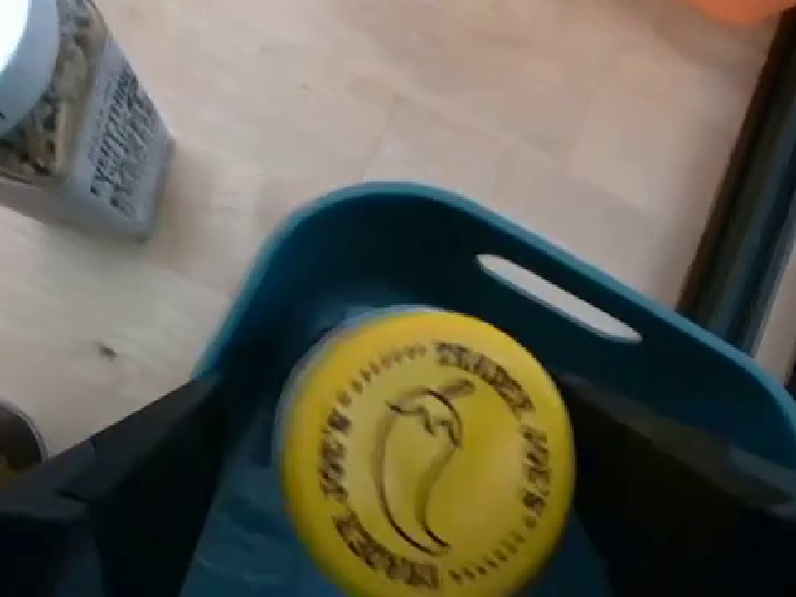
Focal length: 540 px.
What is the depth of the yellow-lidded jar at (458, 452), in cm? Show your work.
Real span ≈ 4.9 cm
Opposite edges: (276, 452), (574, 452)
Apparent span = 574 − 276 = 298 px
Depth = focal length × real span ÷ apparent span = 540 × 4.9 ÷ 298 = 8.9 cm
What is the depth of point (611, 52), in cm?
21.5
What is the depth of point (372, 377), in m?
0.085
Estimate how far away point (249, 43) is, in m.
0.200
